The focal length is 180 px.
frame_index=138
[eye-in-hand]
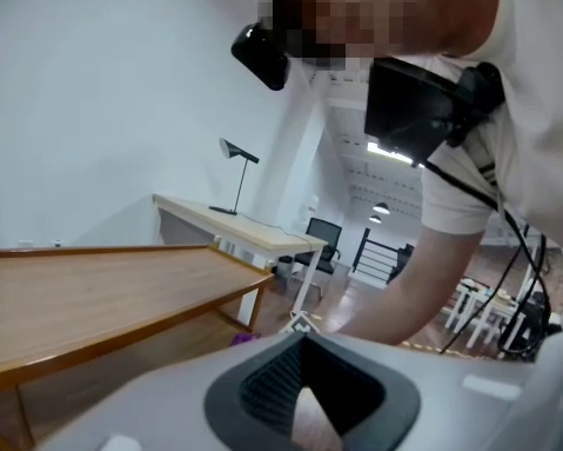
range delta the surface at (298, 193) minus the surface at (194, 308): 1967 mm.
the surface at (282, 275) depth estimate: 2228 mm.
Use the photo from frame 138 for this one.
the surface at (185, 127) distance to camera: 1053 mm.
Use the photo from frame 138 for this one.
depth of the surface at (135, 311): 198 mm.
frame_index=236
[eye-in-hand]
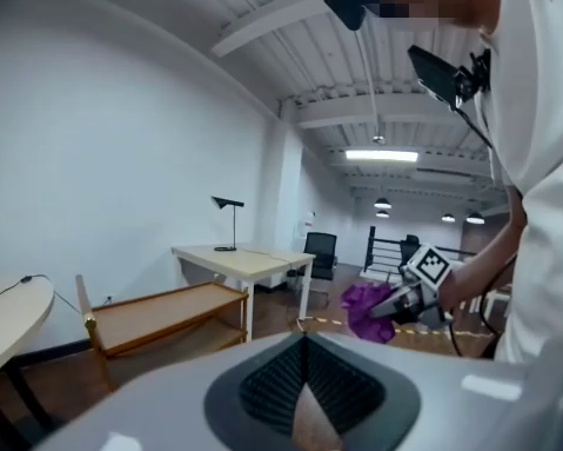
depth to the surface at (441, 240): 3923 mm.
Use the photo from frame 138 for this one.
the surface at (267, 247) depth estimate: 611 mm.
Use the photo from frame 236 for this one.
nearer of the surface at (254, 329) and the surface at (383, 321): The surface at (383, 321).
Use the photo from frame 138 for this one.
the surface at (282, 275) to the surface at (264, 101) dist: 1952 mm.
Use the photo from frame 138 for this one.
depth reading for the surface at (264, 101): 1554 mm.
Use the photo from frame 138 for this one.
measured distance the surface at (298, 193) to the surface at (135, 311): 2124 mm.
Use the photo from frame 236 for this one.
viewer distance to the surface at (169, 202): 1353 mm.
